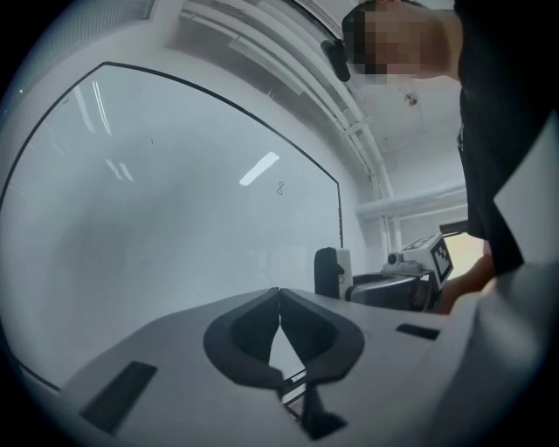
The camera sees the spot at pixel <237, 106> at a depth of 13.9 in.
Along the camera's viewing axis, the spot at pixel <200, 190> is 10.2 in out.
Of the spot at pixel <221, 185> and the spot at pixel <310, 187>, the more distant from the viewpoint is the spot at pixel <310, 187>.
The spot at pixel <344, 132> is more remote from the camera than the spot at pixel <231, 292> by 39.7 in.
The estimated depth of the spot at pixel <271, 268> from the camera is 13.6 in.
